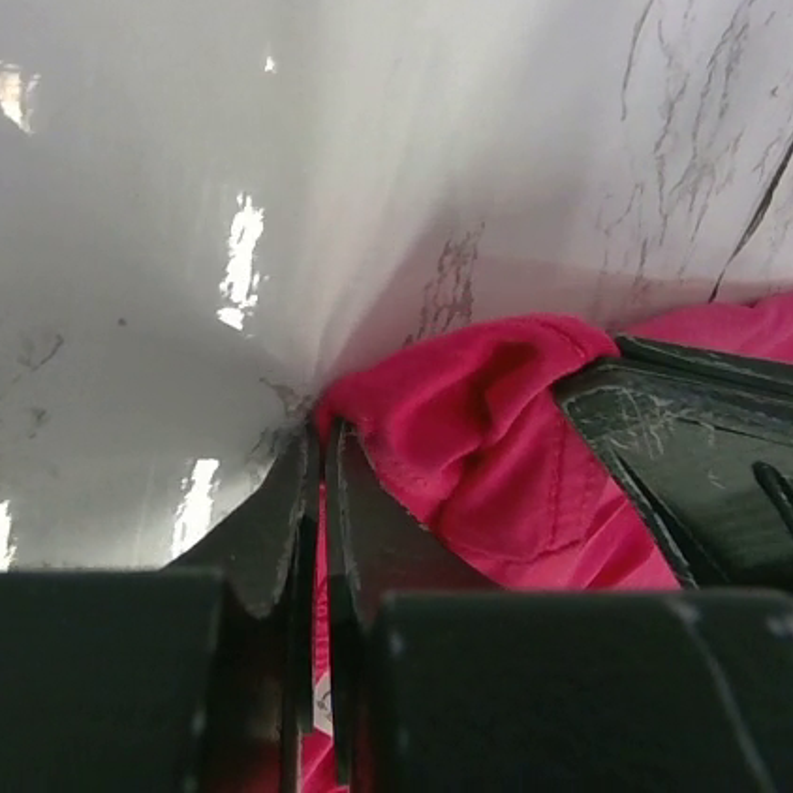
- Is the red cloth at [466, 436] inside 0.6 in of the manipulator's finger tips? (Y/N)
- N.
